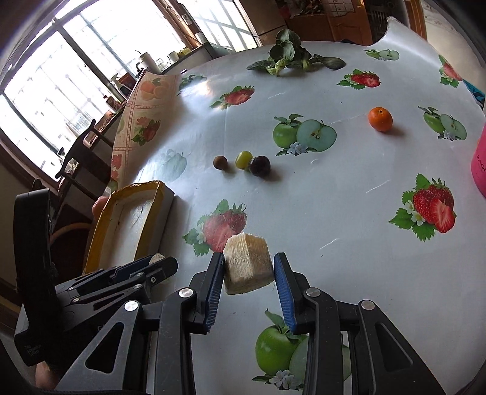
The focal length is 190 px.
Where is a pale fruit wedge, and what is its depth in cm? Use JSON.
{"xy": [248, 263], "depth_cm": 10.9}
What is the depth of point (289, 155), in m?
0.239
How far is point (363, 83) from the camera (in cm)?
23.1
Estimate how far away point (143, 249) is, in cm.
22.5
